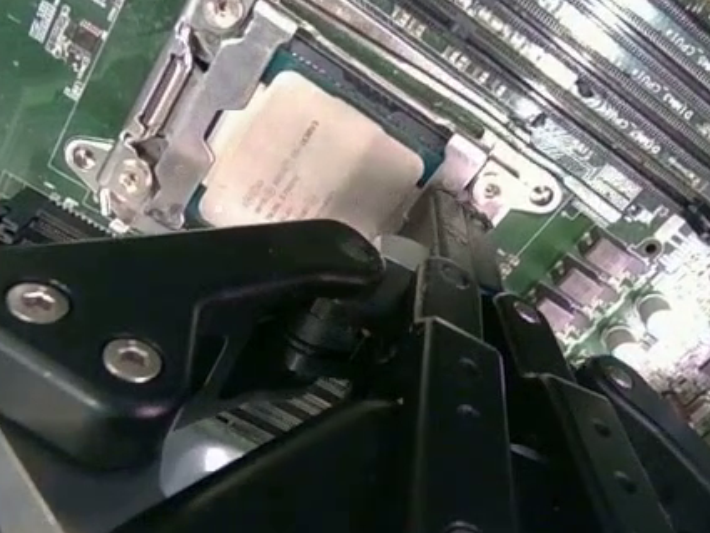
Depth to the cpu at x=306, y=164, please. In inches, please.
6.0 in

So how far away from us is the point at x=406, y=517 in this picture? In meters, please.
0.065 m

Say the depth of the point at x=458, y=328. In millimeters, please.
106 mm

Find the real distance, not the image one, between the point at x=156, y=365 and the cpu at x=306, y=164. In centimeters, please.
8.6 cm

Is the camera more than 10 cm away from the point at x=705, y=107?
yes

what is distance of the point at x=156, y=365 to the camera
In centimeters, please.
7.3 cm

